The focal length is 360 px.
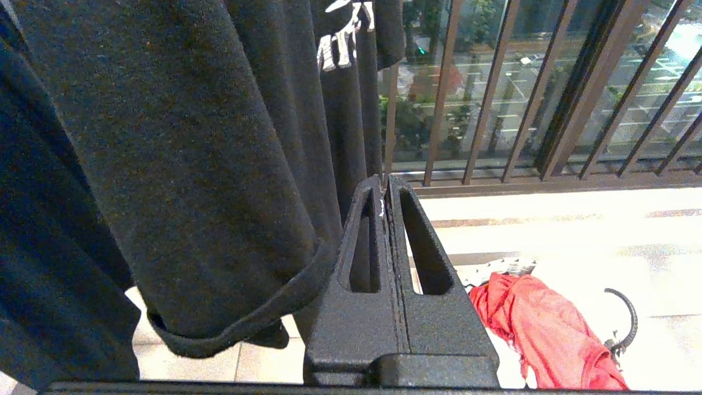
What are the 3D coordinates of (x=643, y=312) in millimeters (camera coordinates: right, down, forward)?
(994, 388, 1222)

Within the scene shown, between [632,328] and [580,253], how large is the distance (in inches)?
26.21

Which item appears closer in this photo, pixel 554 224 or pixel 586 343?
pixel 586 343

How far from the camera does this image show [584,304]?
0.862 m

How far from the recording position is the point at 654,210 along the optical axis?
1222mm

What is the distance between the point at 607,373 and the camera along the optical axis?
0.742 meters

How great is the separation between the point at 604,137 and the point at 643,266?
61.6 centimetres

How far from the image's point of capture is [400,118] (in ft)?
3.473

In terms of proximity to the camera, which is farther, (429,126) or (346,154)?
(429,126)

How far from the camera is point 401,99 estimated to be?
3.329 ft

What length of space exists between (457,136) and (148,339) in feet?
3.971

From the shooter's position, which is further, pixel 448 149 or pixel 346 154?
pixel 448 149

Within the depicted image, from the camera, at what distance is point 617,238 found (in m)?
1.327

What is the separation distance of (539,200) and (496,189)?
171 millimetres

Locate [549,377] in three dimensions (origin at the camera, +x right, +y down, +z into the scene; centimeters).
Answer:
(41.0, 37.2, 74.5)

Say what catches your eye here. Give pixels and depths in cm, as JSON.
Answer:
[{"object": "garment", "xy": [542, 334], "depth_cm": 77.4}]

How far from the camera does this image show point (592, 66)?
36.33 inches

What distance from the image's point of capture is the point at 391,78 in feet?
3.134
